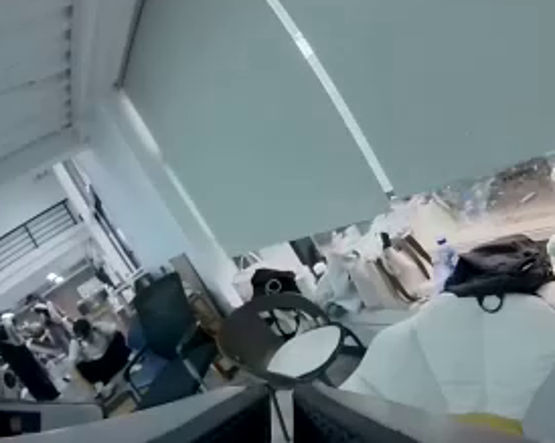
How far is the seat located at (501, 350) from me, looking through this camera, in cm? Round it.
Roughly 68 cm.
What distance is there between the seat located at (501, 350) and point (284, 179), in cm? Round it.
The distance is about 124 cm.
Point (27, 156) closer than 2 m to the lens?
No.
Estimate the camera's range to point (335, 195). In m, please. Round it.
About 1.43 m.
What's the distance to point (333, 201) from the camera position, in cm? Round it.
145 cm from the camera.
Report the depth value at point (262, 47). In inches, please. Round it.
About 50 in.
